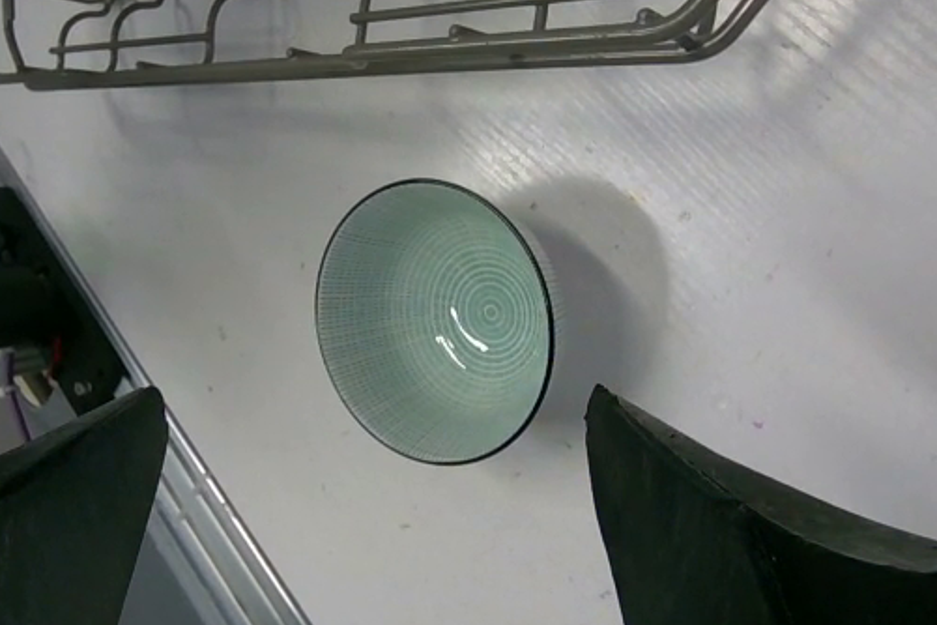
Q1. Jaw opening for the teal bowl @ (x=434, y=292)? Answer in millimeters.
A1. Roughly 101 mm

Q2. How far back from the lens is the teal bowl @ (x=434, y=292)? Answer in millimeters.
A2. Roughly 333 mm

